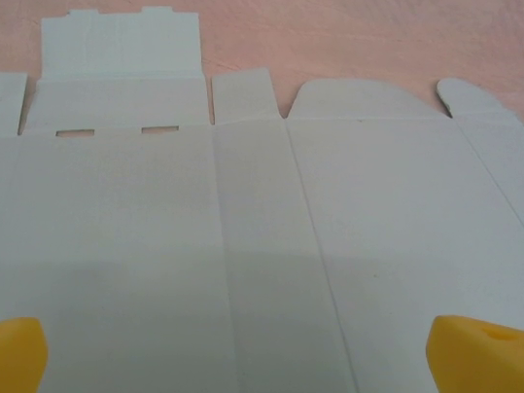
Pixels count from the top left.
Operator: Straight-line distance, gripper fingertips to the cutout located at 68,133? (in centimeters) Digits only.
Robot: 15.5
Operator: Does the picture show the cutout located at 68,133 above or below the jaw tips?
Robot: above
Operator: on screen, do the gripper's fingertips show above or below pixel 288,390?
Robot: above
